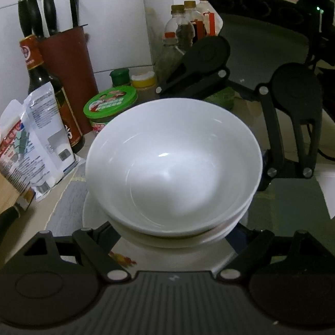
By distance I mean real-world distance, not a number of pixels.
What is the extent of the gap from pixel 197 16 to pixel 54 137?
18.20 inches

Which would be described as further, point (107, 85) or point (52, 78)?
point (107, 85)

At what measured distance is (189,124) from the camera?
143mm

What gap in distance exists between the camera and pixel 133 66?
0.368 m

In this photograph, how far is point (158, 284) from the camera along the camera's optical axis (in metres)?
0.052

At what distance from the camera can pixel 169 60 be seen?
12.91 inches

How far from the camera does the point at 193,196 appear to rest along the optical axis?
0.440 ft

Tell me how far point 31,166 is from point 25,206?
74 mm

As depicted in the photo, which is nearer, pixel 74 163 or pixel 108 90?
pixel 74 163

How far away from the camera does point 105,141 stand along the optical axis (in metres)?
0.127

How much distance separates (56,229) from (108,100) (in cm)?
22.6

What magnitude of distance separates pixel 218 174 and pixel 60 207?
23.7 centimetres

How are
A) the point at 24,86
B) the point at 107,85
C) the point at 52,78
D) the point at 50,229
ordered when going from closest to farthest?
the point at 50,229
the point at 52,78
the point at 24,86
the point at 107,85

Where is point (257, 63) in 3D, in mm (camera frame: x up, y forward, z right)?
(75, 113, 64)

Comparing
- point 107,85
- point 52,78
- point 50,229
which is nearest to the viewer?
point 50,229

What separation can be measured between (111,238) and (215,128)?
0.103m

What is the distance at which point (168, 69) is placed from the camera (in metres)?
0.339

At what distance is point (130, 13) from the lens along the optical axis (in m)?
0.278

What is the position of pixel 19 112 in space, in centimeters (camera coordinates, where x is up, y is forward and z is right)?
(8.4, 21.8, -22.2)

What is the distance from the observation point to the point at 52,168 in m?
0.270

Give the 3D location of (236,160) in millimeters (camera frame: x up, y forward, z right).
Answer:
(5, 122, 46)

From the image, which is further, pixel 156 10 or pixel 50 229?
pixel 156 10

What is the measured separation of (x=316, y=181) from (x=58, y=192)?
0.401 meters
